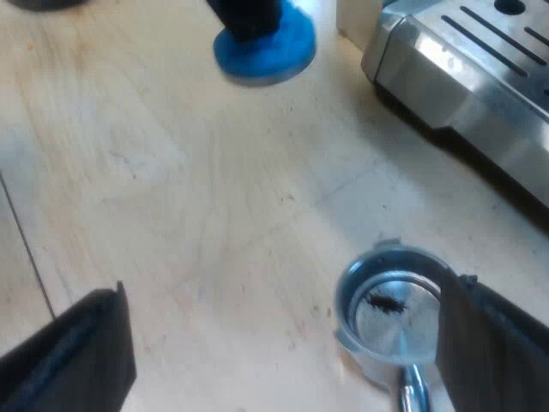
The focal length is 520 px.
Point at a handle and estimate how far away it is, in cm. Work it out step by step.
Position in the image: (413, 394)
Endpoints: (397, 391), (426, 387)
Span in the image = √((426 - 397)² + (391 - 387)²) = 29 px
Actual span ≈ 1.4 cm
Depth = focal length × actual span / span in the image = 520 × 1.4 / 29 = 25.1 cm
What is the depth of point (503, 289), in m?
0.274
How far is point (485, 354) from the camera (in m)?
0.091
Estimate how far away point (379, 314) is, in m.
0.260
